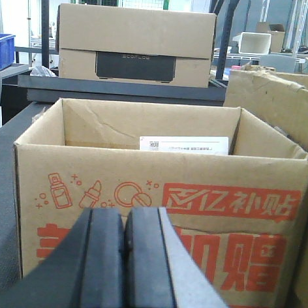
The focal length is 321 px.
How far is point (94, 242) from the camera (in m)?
0.083
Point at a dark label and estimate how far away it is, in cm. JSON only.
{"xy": [136, 67], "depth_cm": 98.2}
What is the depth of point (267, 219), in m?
0.233
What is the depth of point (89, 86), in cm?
95.1
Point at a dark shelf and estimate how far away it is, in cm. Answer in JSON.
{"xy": [119, 90], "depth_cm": 95.5}
